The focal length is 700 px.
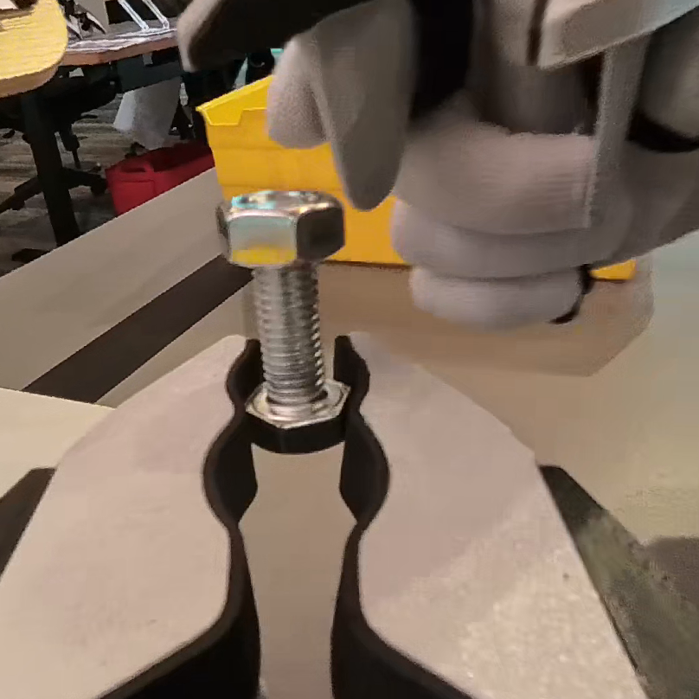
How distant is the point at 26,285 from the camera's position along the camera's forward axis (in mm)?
483

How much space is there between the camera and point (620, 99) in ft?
0.413

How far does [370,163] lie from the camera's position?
159 mm

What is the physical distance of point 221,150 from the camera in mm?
465

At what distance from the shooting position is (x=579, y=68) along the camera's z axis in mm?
176

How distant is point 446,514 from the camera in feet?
0.280

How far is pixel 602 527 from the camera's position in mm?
85

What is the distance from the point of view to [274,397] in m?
0.107

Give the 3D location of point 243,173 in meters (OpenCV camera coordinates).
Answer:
(-0.074, -0.115, 0.470)

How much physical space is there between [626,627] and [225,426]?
0.185 feet

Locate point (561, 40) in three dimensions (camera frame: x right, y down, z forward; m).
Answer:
(0.023, -0.034, 0.082)

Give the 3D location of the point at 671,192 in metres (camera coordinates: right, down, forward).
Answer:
(0.083, -0.040, 0.196)

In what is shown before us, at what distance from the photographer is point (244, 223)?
9.5cm
